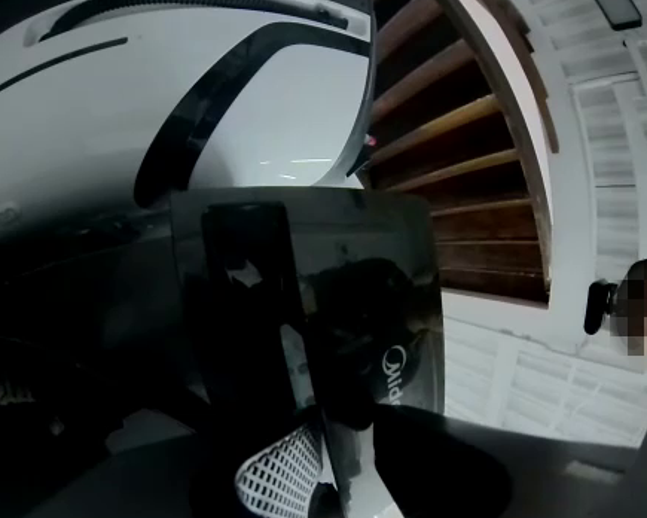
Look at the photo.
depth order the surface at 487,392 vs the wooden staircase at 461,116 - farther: The surface at 487,392
